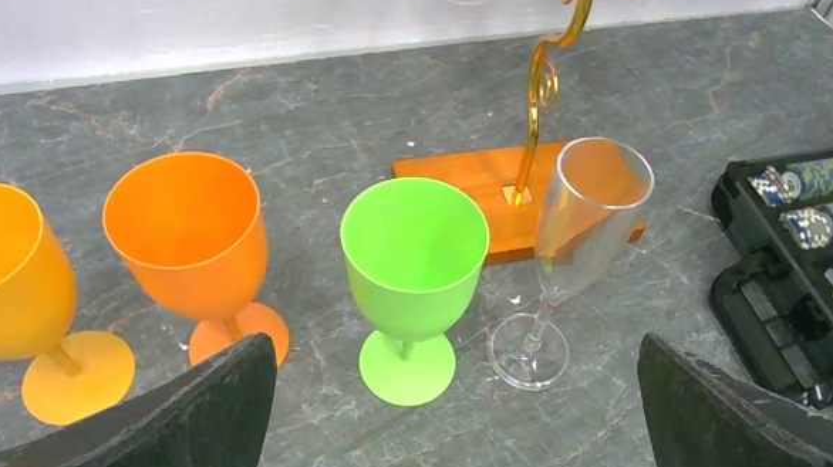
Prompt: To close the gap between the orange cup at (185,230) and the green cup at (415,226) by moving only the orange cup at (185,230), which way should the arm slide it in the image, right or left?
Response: right

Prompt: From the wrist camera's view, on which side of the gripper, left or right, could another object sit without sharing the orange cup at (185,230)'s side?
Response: right

